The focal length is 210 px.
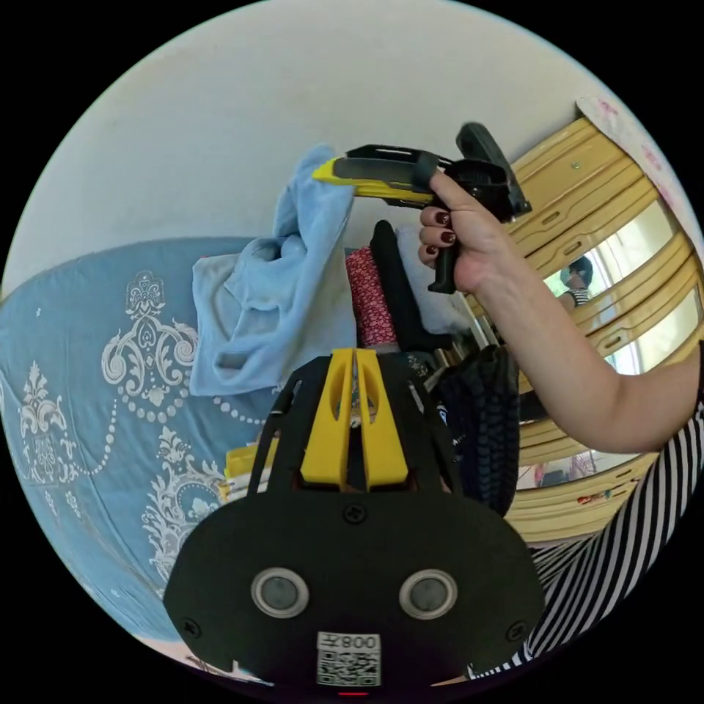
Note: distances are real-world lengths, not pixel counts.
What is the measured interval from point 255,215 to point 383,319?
44.9 cm

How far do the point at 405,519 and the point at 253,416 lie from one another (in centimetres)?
43.2

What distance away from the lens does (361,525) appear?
4.4 centimetres

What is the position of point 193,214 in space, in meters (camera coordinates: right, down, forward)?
(-0.376, -0.336, 0.315)

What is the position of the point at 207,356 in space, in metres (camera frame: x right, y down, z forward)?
(-0.302, -0.004, 0.356)

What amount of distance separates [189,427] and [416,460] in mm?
435

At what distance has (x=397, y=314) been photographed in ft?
1.768

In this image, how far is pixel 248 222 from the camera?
0.430 metres

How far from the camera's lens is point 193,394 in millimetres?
332

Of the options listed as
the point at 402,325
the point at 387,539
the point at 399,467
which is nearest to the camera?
the point at 387,539

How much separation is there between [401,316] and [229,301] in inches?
16.55

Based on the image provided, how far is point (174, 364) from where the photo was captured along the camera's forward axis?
0.316m

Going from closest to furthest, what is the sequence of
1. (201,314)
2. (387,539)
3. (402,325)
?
(387,539)
(201,314)
(402,325)

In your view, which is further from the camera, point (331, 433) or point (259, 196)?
point (259, 196)

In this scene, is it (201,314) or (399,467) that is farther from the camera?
(201,314)

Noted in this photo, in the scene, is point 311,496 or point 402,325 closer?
point 311,496

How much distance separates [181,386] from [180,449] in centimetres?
12.4

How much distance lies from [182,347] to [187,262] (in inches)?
8.32

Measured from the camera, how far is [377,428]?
0.252 ft

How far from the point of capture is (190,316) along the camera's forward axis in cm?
35.2

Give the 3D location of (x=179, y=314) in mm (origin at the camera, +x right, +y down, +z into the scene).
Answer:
(-376, -95, 337)

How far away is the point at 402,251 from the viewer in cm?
48.9

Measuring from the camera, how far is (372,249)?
55.1 cm
